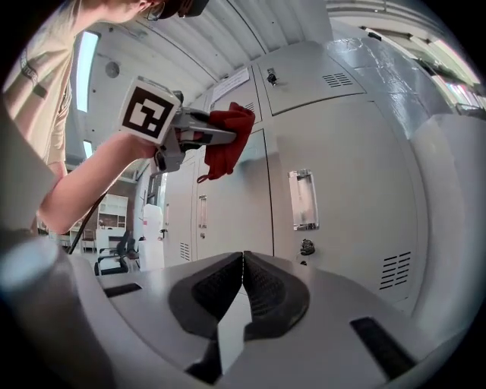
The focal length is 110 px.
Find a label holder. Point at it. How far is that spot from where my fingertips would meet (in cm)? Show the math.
Where the fingertips would meet: at (236, 248), depth ≈ 10.7 cm
Label holder: at (301, 199), depth ≈ 18.7 cm
Ahead = object depth - fingertip depth = 18.7 - 10.7 = 8.0 cm
Right of the fingertips ≈ 10.7 cm
Down from the fingertips ≈ -4.5 cm
Total distance = √(ahead² + right² + down²) = √(8.0² + 10.7² + (-4.5)²) = 14.1 cm
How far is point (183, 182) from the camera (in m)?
0.454
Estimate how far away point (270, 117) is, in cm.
26.8
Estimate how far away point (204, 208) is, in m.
0.350
